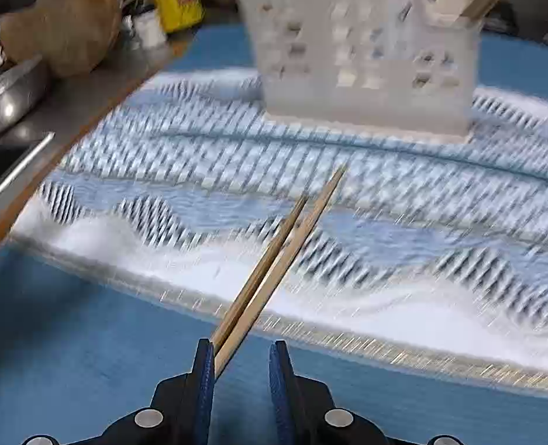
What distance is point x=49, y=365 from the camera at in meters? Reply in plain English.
The distance between the camera and point x=49, y=365 comes out to 0.195 m.
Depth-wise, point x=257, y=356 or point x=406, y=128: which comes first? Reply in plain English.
Comparing point x=257, y=356 with point x=406, y=128, the nearer to the camera is point x=257, y=356.
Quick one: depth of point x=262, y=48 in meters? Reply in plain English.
The depth at point x=262, y=48 is 0.283 m.
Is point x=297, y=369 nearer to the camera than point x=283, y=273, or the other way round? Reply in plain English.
For point x=283, y=273 versus point x=297, y=369, closer to the camera is point x=297, y=369.
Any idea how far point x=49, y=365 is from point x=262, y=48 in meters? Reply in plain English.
As the crow flies, point x=49, y=365 to point x=262, y=48 is 0.297 m.
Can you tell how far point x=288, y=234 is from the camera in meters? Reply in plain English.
The depth at point x=288, y=234 is 0.242 m.
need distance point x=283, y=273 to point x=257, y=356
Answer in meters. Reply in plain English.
As the crow flies, point x=283, y=273 to point x=257, y=356 is 0.056 m.
